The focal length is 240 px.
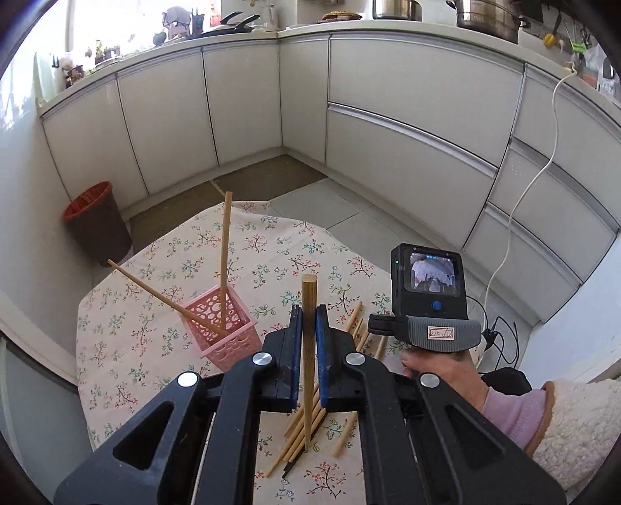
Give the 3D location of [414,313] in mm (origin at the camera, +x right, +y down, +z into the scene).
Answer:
(95, 55, 202)

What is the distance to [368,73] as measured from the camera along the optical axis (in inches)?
25.73

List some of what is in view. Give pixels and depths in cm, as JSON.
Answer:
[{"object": "handle label", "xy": [441, 332], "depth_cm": 17.4}]

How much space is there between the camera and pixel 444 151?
605 millimetres

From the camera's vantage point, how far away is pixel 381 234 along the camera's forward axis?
0.902 m

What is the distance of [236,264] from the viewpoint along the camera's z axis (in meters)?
0.444

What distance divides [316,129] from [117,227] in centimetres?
99.8

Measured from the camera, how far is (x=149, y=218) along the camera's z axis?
0.972m

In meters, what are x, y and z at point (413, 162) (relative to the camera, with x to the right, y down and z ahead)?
(0.350, -0.313, 0.724)

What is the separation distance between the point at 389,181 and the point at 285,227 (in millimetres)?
536

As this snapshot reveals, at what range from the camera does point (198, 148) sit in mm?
1017

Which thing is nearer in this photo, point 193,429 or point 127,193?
point 193,429

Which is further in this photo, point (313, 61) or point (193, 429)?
point (313, 61)

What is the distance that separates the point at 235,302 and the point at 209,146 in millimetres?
1068

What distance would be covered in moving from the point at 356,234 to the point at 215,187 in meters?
0.764

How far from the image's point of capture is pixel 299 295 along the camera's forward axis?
0.396 metres

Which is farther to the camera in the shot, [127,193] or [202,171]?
[202,171]

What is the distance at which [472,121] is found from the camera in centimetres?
47.8
